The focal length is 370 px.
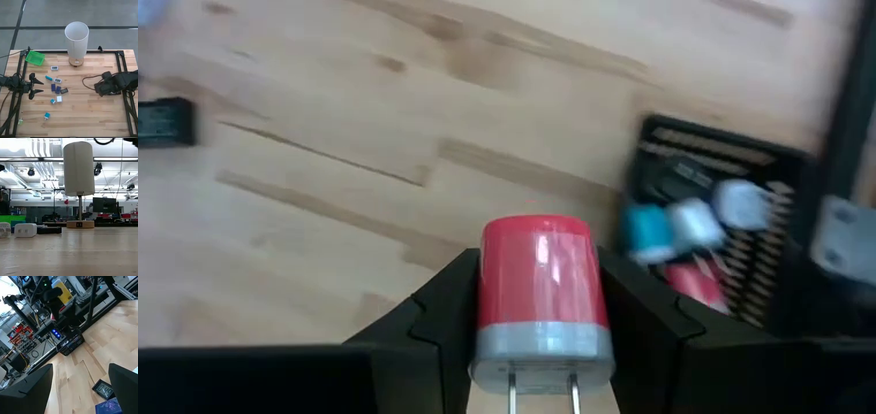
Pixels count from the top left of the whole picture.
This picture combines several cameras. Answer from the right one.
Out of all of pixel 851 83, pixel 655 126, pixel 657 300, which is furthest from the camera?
pixel 851 83

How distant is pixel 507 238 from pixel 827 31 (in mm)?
350

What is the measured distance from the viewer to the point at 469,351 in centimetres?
8.5

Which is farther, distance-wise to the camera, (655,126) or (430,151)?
(430,151)

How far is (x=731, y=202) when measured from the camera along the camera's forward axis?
248 millimetres

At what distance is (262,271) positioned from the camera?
285 millimetres

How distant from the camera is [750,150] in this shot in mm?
239

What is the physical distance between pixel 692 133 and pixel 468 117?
157 millimetres

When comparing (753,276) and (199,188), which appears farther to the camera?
(199,188)

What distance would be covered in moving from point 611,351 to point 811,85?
1.064ft

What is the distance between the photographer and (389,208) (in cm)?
28.6

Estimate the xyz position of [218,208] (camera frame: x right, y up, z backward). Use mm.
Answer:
(-219, -2, -286)

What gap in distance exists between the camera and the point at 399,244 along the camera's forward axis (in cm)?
28.5

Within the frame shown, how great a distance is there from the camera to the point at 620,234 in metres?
0.274

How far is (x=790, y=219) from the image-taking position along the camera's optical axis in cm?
23.3

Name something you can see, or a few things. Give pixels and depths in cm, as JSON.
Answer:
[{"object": "black basket", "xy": [715, 219], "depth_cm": 25.2}]

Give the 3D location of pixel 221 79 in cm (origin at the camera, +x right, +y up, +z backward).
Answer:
(-22.0, 9.9, -28.9)
